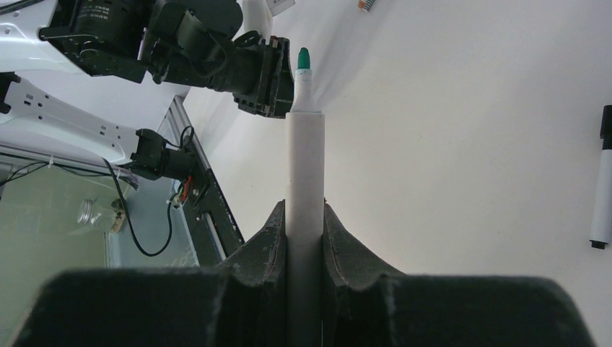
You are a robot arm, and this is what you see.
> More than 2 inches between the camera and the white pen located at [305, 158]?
Yes.
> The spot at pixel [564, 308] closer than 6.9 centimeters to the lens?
Yes.
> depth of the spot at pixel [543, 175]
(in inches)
9.9 inches.
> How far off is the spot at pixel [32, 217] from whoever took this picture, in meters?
0.872 meters.
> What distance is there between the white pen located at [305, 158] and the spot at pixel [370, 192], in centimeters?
27.8 centimeters.
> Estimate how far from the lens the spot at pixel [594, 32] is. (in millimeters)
249 millimeters.
